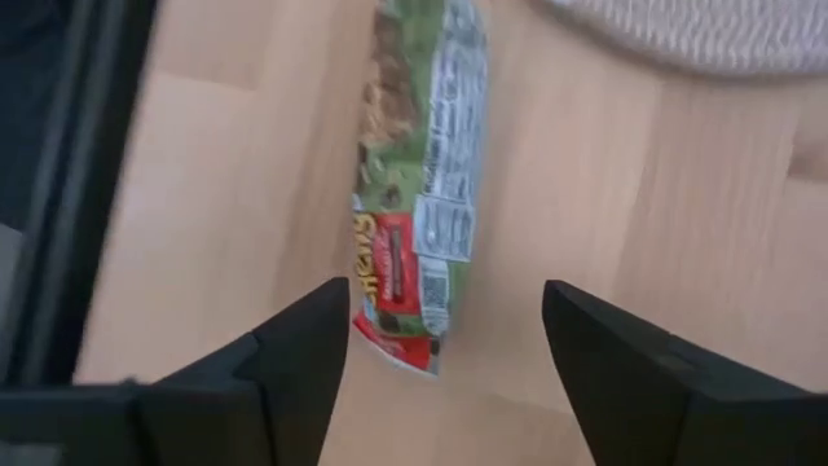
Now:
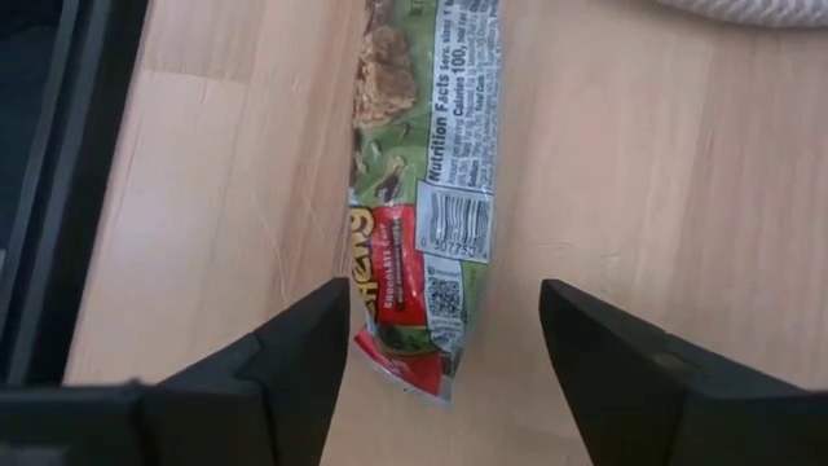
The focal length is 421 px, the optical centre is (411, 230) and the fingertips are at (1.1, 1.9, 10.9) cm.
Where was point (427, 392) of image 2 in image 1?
[417, 368]
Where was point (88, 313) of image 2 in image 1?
[104, 295]
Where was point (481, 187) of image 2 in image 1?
[467, 199]
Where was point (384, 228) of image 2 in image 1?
[386, 232]
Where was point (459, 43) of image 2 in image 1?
[454, 74]
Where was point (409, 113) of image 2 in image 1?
[409, 134]
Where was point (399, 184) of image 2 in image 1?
[398, 194]
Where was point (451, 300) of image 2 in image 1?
[440, 294]
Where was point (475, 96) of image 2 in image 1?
[465, 121]
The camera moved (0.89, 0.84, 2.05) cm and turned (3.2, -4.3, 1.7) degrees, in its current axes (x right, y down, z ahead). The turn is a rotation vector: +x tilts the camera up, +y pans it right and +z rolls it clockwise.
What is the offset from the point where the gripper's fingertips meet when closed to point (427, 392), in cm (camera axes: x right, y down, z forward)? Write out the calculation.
In image 1: (417, 368)
Lens distortion: small
Corrected for the turn = (417, 368) rotated by (-3.2, 4.3, -1.7) degrees = (454, 395)
Disparity in x = 454 - 427 = 27 px
Pixels from centre = 454 - 411 = 43 px
Depth = (focal length · move right - pixels from centre · move ahead) / disparity = (421 · 0.89 - 43 · 2.05) / 27 = (374.69 - 88.15) / 27 = 286.54 / 27 = 10.6 cm
Right of the camera = (x - centre x) · depth / focal length = (427 - 411) · 10.6 / 421 = 0.4 cm
Down from the camera = (y - centre y) · depth / focal length = (392 - 230) · 10.6 / 421 = 4.1 cm
Offset = (right, down, depth) - fingertips = (0.4, 4.1, 10.6) - (1.1, 1.9, 10.9) = (-0.7, 2.2, -0.3) cm
Between the fingers? no
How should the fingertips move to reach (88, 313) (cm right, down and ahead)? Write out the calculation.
In image 1: (104, 295)
Lens distortion: small
Corrected for the turn = (104, 295) rotated by (-3.2, 4.3, -1.7) degrees = (149, 324)
Disparity in x = 149 - 88 = 61 px
Pixels from centre = 149 - 411 = -262 px
Depth = (focal length · move right - pixels from centre · move ahead) / disparity = (421 · 0.89 - (-262) · 2.05) / 61 = (374.69 - (-537.1)) / 61 = 911.79 / 61 = 14.9 cm
Right of the camera ≈ -11.6 cm
Down from the camera ≈ 3.0 cm
Offset = (right, down, depth) - fingertips = (-11.6, 3.0, 14.9) - (1.1, 1.9, 10.9) = (-12.7, 1.1, 4.0) cm
Between the fingers? no
